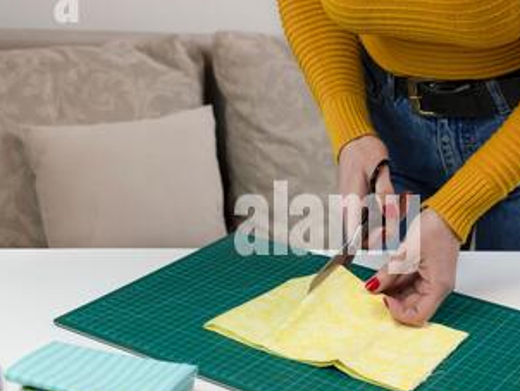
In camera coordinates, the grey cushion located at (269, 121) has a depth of 2.66m.
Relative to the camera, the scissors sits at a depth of 1.65m.
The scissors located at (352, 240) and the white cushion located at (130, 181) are 0.94m apart.
